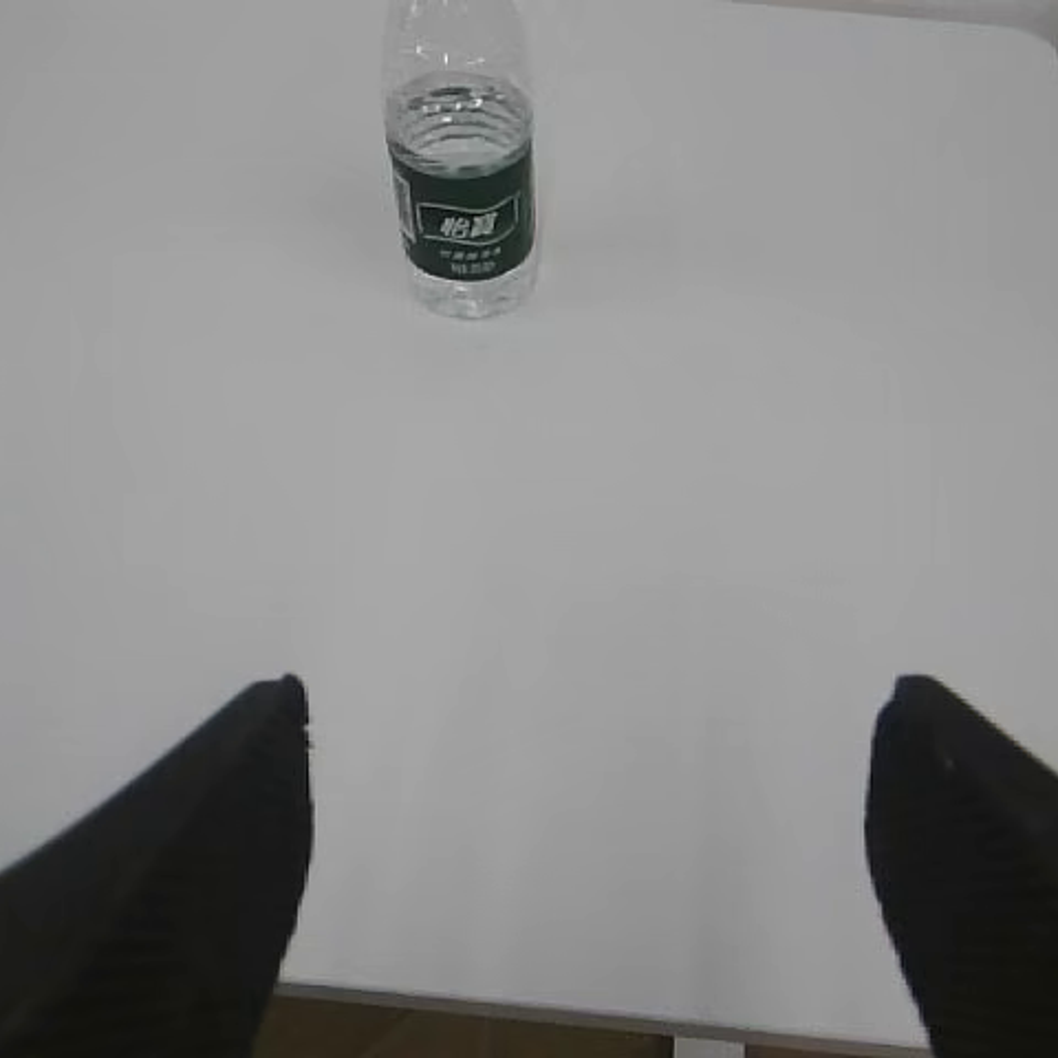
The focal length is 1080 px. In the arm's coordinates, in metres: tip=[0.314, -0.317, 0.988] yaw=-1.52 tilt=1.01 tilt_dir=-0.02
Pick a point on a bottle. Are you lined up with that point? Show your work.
Bottle: pixel (463, 175)
Going straight down, the gripper lands at: (485, 1018)
Offset right in the picture ≈ -0.021 m
Offset up in the picture ≈ 0.289 m
Picture right, in the arm's axes = (cos(yaw), sin(yaw)) = (cos(-1.52), sin(-1.52)) = (0.051, -0.999)
Picture up, in the arm's axes = (-sin(yaw), cos(yaw)) = (0.999, 0.051)
Move = offset right * picture right + offset up * picture up = -0.021 * (0.051, -0.999) + 0.289 * (0.999, 0.051) = (0.288, 0.036) m
New position = tip + move = (0.314, -0.317) + (0.288, 0.036) = (0.602, -0.281) m
Length of the move = sqrt(0.288^2 + 0.036^2) = 0.290 m
Lined up (within 0.02 m)? 0.290 >= 0.02, so no
